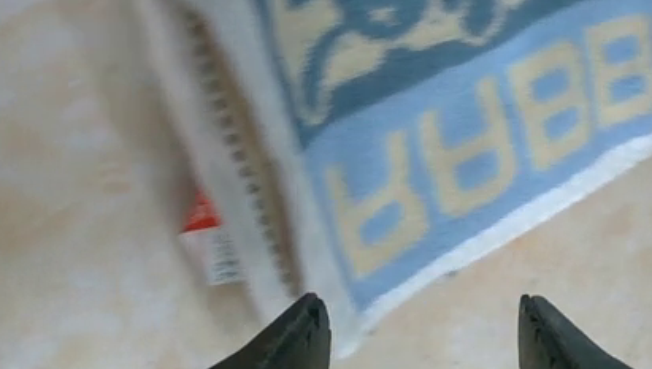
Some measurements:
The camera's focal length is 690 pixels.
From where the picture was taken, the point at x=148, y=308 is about 206 millimetres away.
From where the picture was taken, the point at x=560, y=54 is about 237 millimetres away.
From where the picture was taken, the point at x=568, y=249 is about 283 millimetres away.
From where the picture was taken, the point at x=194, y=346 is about 215 millimetres away.
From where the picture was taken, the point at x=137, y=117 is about 196 millimetres away.
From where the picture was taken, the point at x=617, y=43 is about 247 millimetres away.
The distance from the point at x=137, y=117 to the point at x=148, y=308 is 55 millimetres.
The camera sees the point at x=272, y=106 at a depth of 189 millimetres.
